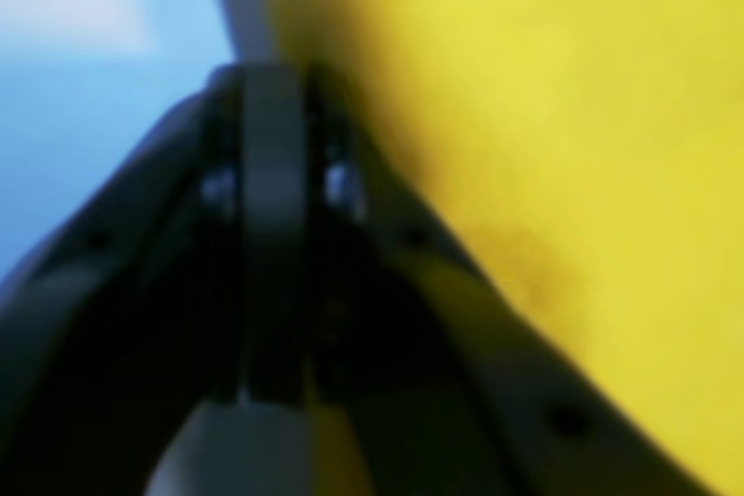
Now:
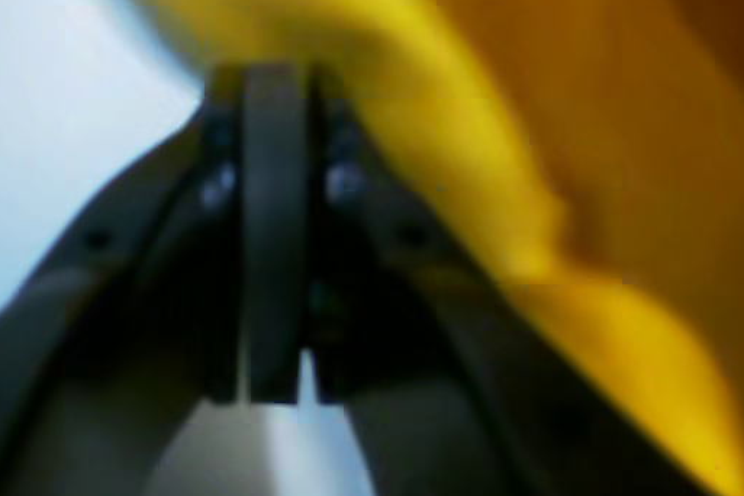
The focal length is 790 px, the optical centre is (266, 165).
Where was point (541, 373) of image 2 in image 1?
on the gripper
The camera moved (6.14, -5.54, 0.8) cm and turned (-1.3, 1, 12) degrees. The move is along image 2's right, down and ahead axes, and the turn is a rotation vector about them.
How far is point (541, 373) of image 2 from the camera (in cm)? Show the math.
Same point in image 1: it moves with the camera, so can't triangulate
Depth ≈ 6.8 cm
